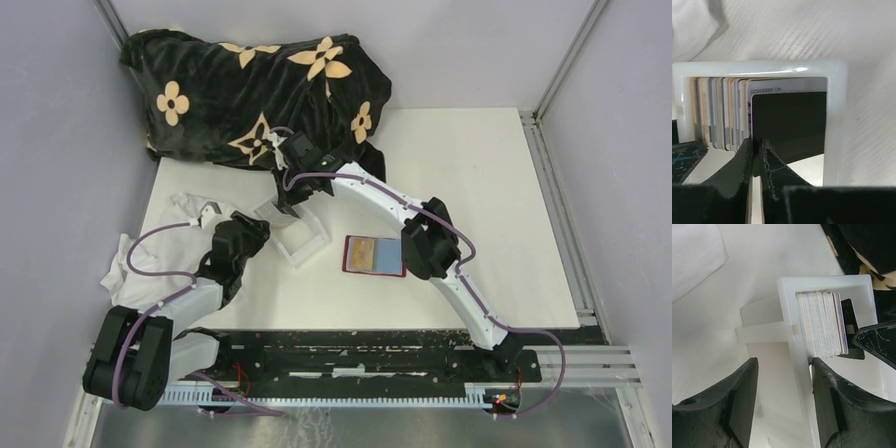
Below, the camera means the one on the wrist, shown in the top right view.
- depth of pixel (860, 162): 216 mm.
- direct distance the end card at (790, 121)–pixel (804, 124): 10 mm.
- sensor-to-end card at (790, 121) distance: 155 mm.
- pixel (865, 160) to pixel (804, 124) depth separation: 57 mm.
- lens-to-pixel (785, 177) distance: 85 mm.
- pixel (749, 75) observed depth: 150 mm.
